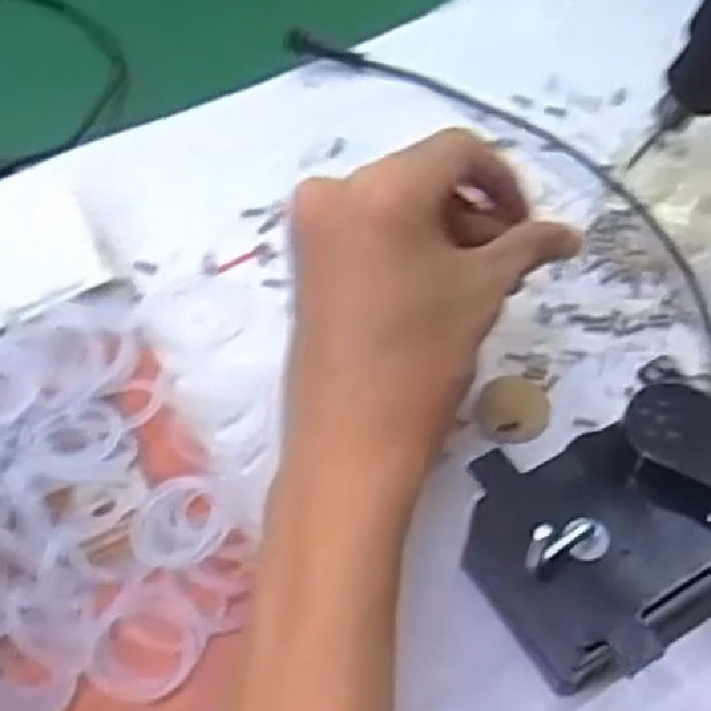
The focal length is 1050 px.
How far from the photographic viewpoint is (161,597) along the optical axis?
1.122 feet

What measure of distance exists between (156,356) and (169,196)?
0.264ft

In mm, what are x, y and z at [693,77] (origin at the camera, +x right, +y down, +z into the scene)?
(105, -86, 331)

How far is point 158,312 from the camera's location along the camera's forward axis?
1.409 ft

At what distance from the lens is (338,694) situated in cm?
28.6

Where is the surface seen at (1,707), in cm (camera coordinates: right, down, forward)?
(-10.8, 10.8, 32.2)

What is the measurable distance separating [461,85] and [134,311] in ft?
0.604

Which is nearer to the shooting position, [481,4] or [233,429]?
[233,429]

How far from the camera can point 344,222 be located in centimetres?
31.6

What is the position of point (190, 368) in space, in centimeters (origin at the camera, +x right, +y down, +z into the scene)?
(-6.3, 0.6, 41.2)

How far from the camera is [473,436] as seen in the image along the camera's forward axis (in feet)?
1.288

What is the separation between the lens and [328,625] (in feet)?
0.965

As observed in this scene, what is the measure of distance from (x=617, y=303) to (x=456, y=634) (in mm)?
158

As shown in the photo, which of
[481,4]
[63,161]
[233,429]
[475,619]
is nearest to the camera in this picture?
[475,619]

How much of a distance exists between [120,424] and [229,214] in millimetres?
123

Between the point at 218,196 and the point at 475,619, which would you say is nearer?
the point at 475,619

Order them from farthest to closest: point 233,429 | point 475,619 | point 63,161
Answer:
point 63,161 → point 233,429 → point 475,619

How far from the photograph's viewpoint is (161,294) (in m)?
0.435

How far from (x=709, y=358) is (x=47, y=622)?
0.261 metres

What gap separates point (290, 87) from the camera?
49.3cm

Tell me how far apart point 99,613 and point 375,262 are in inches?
5.67

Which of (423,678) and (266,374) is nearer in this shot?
(423,678)

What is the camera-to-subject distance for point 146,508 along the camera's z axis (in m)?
0.363
